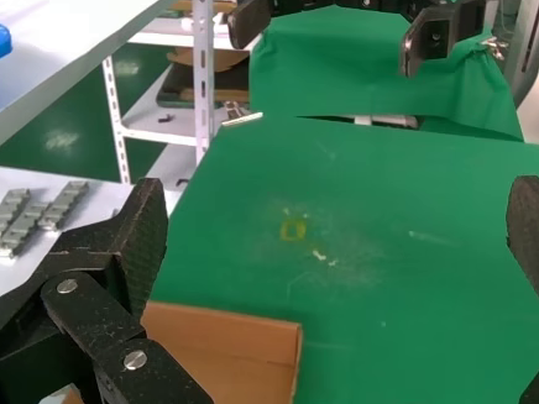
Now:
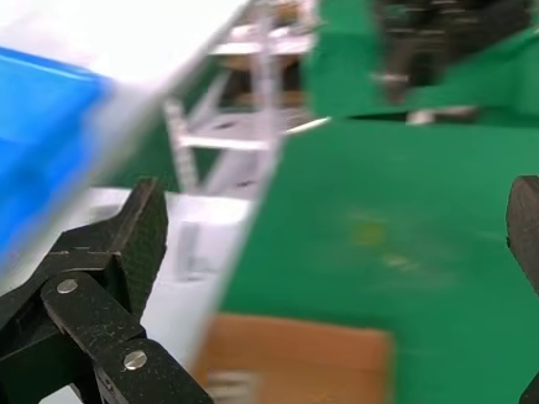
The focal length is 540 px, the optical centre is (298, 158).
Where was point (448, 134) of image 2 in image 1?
[388, 136]
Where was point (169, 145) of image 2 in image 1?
[113, 137]
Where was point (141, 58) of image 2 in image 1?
[66, 28]
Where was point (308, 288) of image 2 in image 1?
[232, 279]
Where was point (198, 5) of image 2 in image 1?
out of view
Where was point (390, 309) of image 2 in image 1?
[312, 303]
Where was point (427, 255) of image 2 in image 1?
[354, 251]
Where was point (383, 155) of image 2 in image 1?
[319, 152]
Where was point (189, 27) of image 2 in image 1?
[122, 2]
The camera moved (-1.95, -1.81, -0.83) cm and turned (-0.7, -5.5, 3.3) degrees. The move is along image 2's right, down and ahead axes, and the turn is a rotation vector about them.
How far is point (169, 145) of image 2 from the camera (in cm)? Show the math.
Match in image 1: (113, 137)
Lens distortion: small
With the camera's turn undone = (113, 137) rotated by (0.7, 5.5, -3.3) degrees = (168, 140)
Disparity in y = 140 - 145 = -5 px, too small to triangulate
Depth: about 222.2 cm
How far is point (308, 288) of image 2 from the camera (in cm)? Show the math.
Match in image 1: (232, 279)
Lens distortion: small
With the camera's turn undone = (232, 279) rotated by (0.7, 5.5, -3.3) degrees = (291, 273)
Disparity in x = 291 - 308 = -17 px
Pixels from centre = 291 - 298 = -7 px
Depth = (focal length * move right - pixels from centre * move ahead) / disparity = (540 * (-1.95) - (-7) * (-0.83)) / (-17) = (-1053 - 5.81) / (-17) = -1058.81 / (-17) = 62.3 cm
